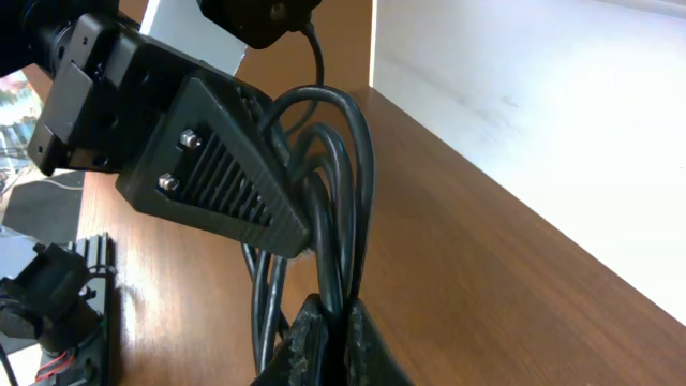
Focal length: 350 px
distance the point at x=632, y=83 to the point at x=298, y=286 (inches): 22.0
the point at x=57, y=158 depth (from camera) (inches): 5.2
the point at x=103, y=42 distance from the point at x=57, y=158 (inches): 1.9
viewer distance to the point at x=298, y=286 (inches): 21.7
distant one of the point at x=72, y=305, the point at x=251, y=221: point at x=72, y=305
